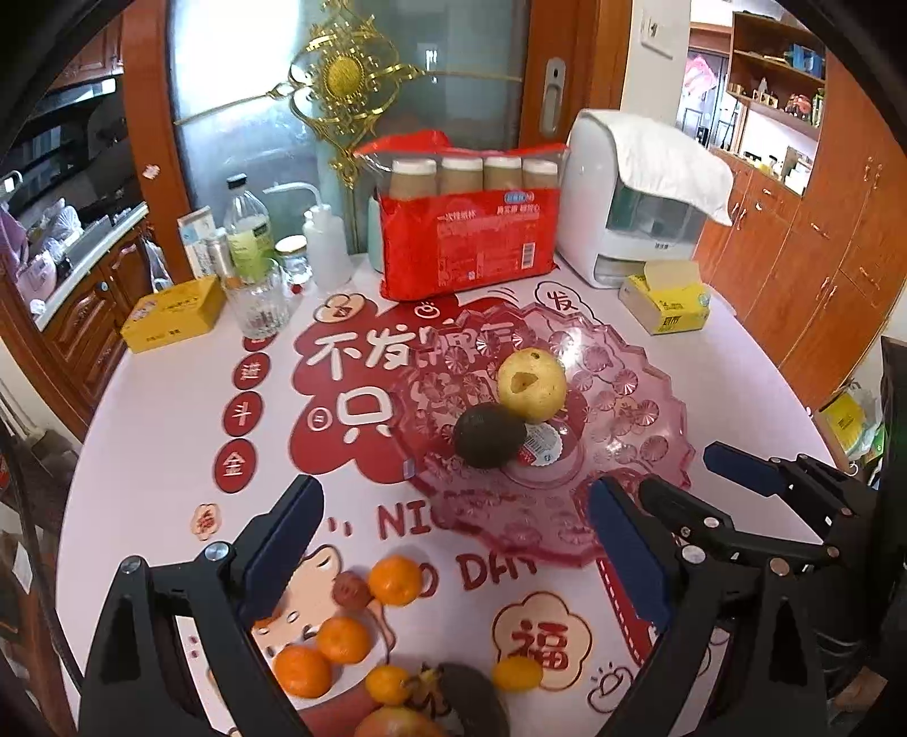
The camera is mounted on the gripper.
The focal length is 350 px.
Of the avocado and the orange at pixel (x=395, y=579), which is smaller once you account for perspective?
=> the orange
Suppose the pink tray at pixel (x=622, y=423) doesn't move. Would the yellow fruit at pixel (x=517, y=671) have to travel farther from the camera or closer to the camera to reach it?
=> farther
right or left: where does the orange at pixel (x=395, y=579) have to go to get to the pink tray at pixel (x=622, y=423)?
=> right
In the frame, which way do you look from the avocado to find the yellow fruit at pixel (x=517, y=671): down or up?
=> down
